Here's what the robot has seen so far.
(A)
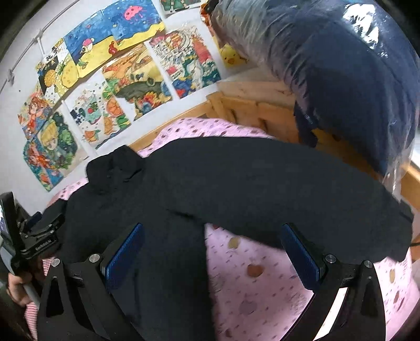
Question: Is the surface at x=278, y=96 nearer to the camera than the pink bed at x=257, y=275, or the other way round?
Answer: pink bed at x=257, y=275

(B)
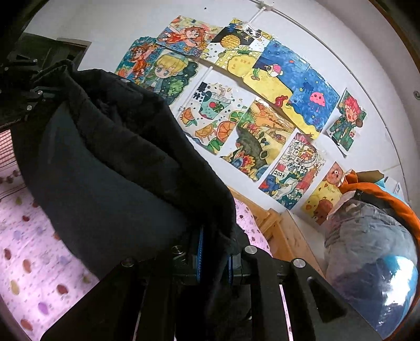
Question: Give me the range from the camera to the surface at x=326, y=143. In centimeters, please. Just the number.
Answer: 70.7

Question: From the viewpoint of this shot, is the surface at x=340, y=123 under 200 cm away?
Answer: yes

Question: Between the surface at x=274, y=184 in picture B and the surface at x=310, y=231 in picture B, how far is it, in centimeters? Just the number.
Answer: 33.9

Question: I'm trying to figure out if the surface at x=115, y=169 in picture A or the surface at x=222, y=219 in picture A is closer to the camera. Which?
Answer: surface at x=222, y=219 in picture A

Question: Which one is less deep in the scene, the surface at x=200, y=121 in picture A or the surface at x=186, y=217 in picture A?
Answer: surface at x=186, y=217 in picture A

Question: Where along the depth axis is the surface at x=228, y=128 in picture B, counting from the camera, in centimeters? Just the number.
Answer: 75.4

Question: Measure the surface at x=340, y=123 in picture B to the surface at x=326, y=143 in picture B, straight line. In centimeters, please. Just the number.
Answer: 16.1

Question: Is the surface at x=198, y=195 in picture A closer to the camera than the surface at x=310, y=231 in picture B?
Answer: yes

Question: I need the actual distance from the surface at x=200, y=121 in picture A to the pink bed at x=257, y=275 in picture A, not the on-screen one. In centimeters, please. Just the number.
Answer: 45.8

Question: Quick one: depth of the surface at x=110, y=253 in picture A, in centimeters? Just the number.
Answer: 6.7

